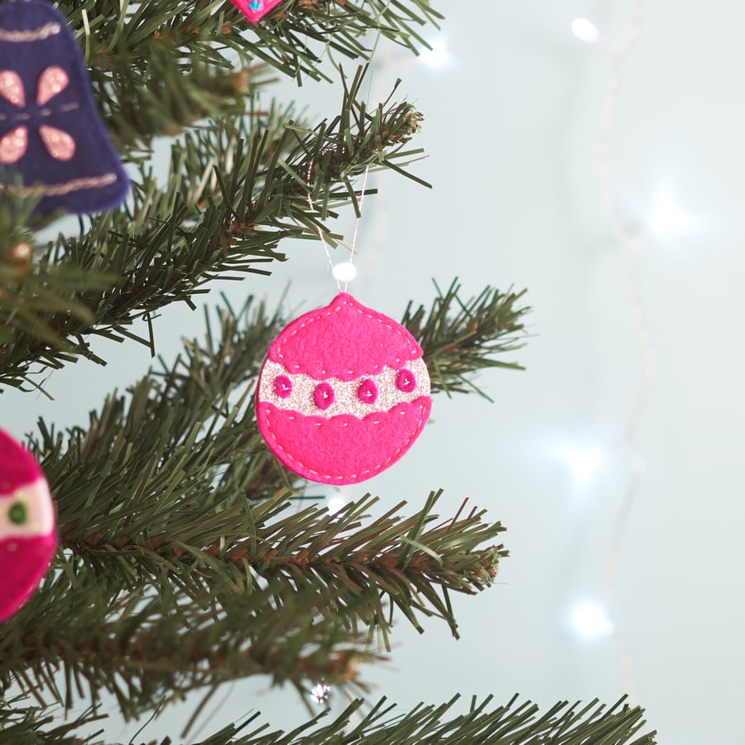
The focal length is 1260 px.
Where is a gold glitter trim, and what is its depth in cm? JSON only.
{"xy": [341, 391], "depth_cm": 51.2}
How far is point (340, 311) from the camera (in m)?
0.520
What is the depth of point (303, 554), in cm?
43.1
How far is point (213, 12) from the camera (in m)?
0.444
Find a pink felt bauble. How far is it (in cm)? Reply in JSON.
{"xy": [342, 393], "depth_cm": 51.2}
